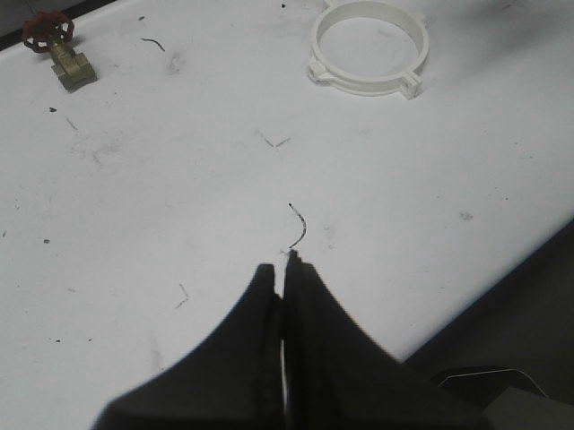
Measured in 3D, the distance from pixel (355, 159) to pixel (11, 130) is 33.2 centimetres.
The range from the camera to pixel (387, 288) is 34.4 centimetres.
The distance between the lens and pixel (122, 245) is 36.7 centimetres.
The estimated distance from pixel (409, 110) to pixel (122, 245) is 29.1 centimetres.
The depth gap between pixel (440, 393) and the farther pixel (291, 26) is 42.6 centimetres.
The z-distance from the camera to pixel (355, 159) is 40.4 centimetres.
